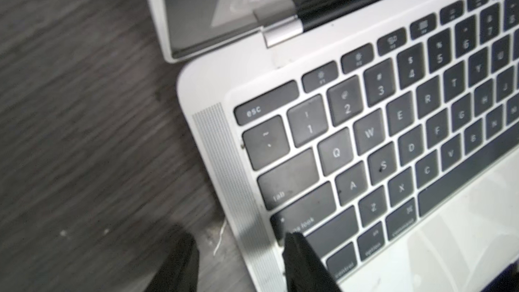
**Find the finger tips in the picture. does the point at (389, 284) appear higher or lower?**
lower

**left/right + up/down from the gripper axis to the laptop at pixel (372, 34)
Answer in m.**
0.055 m right, 0.070 m up

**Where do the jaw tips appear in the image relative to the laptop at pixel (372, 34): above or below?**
below

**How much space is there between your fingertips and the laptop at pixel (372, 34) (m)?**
0.097 m

